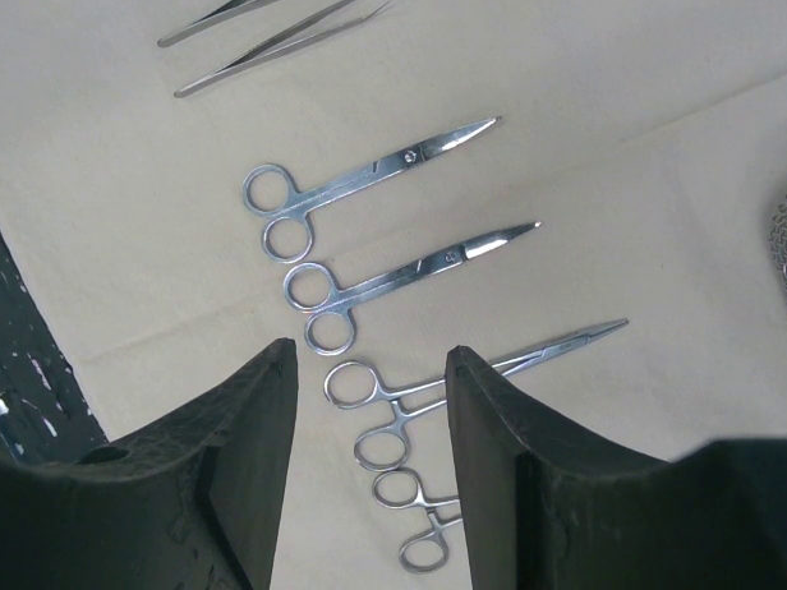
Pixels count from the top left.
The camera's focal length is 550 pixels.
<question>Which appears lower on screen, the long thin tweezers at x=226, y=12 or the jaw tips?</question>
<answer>the jaw tips</answer>
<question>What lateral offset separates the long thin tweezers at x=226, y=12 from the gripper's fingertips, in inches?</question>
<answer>left: 2.9 inches</answer>
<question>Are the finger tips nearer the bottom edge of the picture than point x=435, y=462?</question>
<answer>no</answer>
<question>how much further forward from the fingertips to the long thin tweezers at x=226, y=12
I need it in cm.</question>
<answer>20.0 centimetres</answer>
